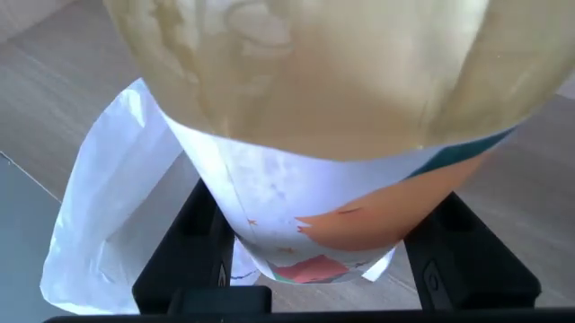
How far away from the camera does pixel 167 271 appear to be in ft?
0.23

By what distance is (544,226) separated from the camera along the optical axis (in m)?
0.32

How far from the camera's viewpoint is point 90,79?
46.6 cm

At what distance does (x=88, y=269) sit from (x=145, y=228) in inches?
2.70

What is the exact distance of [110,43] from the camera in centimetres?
51.3

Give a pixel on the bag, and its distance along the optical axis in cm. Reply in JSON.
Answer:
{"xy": [94, 211], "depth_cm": 27.7}

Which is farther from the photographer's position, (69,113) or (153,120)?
(69,113)

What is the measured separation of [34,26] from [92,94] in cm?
21.6

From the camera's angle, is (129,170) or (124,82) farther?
(124,82)

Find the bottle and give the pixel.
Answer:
(341, 117)

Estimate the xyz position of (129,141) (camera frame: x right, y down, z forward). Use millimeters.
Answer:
(-173, -22, 324)

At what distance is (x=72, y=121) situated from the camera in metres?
0.42

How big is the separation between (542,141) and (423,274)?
1.337ft

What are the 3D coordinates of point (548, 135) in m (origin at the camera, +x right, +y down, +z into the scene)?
(0.342, -0.032, 0.374)

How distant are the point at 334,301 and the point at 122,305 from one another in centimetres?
18.9

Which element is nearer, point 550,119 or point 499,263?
point 499,263

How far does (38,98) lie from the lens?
17.64 inches

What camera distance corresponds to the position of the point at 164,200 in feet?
1.11

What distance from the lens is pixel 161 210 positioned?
0.33 metres
